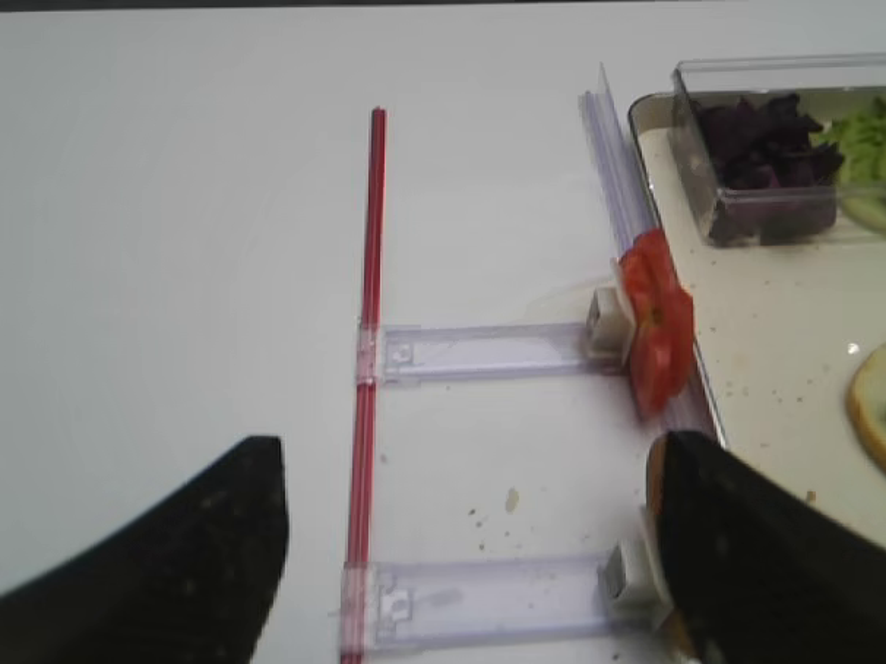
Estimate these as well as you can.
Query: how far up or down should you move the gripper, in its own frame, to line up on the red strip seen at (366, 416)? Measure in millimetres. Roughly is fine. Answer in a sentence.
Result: Move the gripper 124 mm down.
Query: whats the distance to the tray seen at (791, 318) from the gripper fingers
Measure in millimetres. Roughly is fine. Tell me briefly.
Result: About 368 mm straight-line.
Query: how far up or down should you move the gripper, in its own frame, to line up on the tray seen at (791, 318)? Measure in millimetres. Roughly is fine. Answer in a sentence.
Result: Move 89 mm down.
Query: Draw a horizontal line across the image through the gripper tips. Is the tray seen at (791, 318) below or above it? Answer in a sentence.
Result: The tray seen at (791, 318) appears above the gripper tips in the image.
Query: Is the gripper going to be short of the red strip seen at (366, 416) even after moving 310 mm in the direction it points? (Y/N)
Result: N.
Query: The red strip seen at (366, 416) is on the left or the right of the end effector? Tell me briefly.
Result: Confirmed: left.
